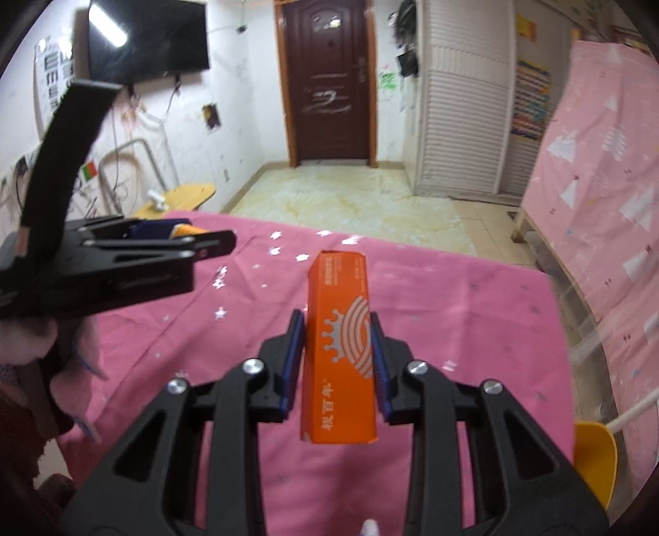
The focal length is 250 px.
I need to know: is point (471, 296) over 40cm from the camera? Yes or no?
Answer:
No
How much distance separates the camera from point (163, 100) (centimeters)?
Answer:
95.1cm
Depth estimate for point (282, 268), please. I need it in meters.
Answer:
0.263m
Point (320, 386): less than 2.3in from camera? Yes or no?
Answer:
No
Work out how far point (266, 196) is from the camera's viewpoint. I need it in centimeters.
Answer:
208.9cm
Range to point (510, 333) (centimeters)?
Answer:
18.2cm
